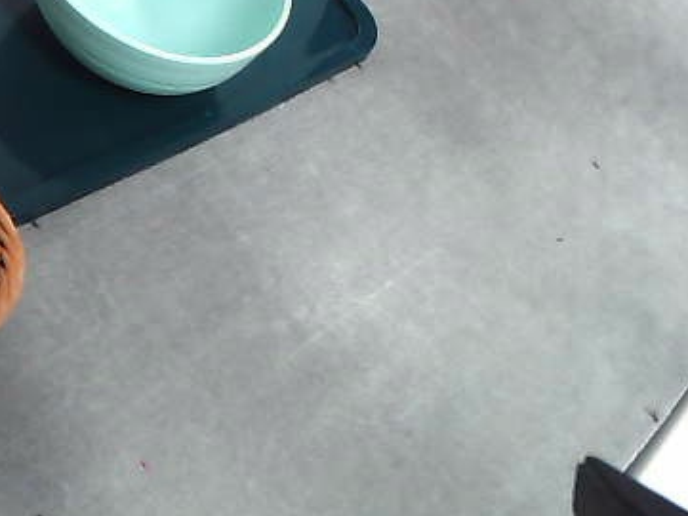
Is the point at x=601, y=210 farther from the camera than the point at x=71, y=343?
Yes.
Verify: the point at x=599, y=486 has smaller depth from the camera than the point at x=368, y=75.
Yes.
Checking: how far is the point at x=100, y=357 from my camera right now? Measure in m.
Seen from the camera, the point at x=100, y=357 lies at a depth of 0.344 m.
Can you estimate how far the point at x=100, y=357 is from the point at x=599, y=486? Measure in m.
The estimated distance from the point at x=100, y=357 to the point at x=599, y=486 is 0.264 m.
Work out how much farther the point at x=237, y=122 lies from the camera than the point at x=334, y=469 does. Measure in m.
The difference in camera distance, the point at x=237, y=122 minus the point at x=334, y=469, is 0.063 m.
